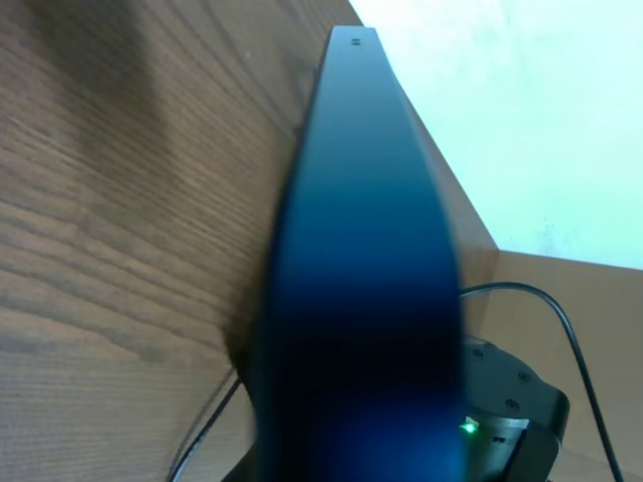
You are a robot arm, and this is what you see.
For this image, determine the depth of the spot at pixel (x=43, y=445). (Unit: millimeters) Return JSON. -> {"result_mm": 244}
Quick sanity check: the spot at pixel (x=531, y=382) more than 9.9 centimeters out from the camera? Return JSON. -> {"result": true}
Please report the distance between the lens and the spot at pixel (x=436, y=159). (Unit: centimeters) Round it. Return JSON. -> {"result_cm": 66}
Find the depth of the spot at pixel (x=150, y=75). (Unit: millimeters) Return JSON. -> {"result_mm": 261}
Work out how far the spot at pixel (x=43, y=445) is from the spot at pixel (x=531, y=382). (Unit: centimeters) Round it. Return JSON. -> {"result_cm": 27}
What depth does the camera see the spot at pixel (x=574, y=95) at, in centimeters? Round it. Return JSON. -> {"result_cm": 45}
